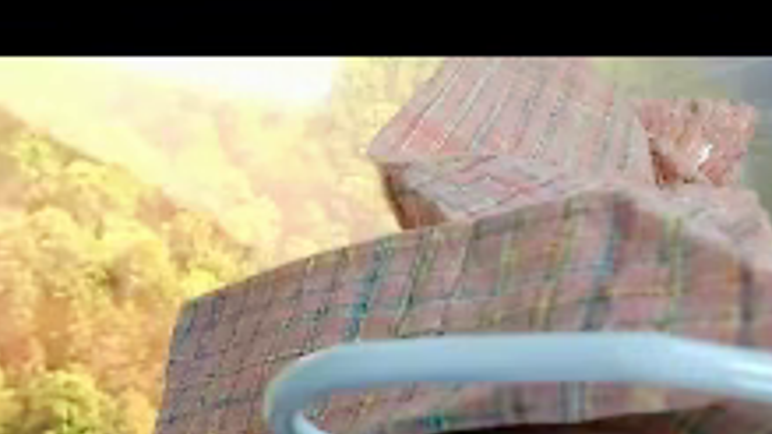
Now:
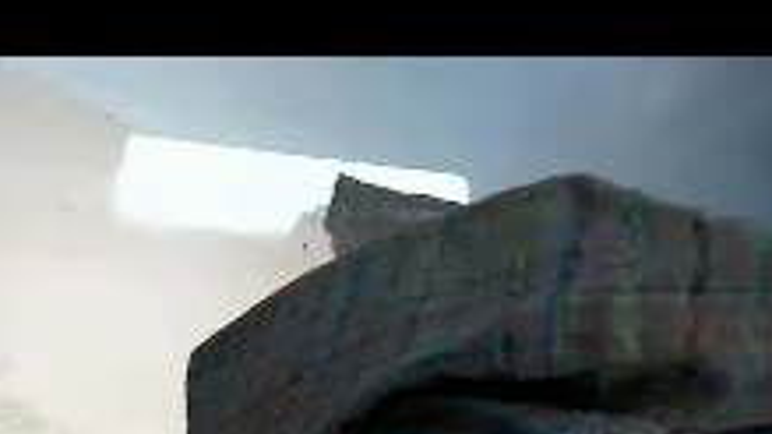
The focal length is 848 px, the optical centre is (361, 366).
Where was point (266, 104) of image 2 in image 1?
out of view
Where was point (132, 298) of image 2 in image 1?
out of view
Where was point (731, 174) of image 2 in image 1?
out of view
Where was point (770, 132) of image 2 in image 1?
out of view
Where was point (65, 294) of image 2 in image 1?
out of view
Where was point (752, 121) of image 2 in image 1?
out of view
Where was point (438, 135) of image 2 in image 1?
out of view
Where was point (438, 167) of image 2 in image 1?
out of view
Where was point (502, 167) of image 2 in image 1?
out of view
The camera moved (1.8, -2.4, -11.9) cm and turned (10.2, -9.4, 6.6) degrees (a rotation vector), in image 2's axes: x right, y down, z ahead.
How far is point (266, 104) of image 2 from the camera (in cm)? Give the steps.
Match in image 1: out of view, so can't triangulate
Depth by eye ~ 44.3 cm
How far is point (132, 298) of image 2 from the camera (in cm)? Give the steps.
Match in image 1: out of view, so can't triangulate
Depth by eye ~ 40.7 cm
